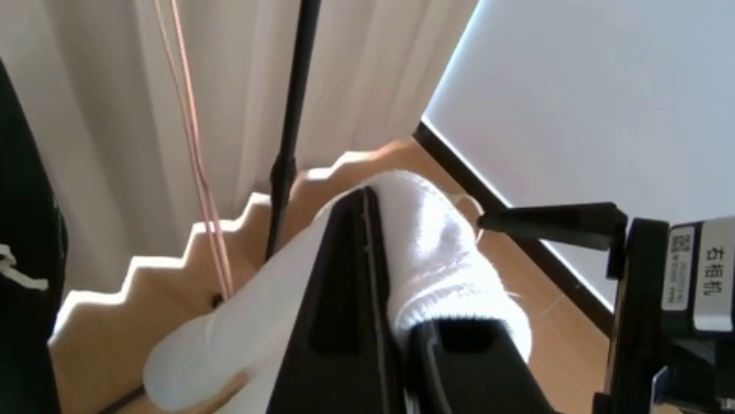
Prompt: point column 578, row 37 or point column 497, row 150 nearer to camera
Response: point column 578, row 37

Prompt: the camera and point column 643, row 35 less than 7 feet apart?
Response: Yes

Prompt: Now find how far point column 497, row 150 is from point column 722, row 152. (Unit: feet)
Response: 2.0

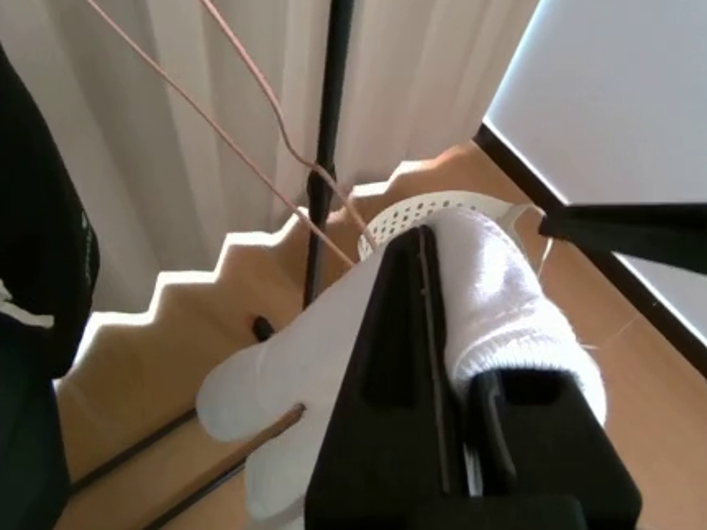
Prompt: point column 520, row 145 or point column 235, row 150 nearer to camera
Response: point column 235, row 150

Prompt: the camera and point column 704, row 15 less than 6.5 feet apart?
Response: Yes

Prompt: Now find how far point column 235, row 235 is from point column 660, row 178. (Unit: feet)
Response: 3.6

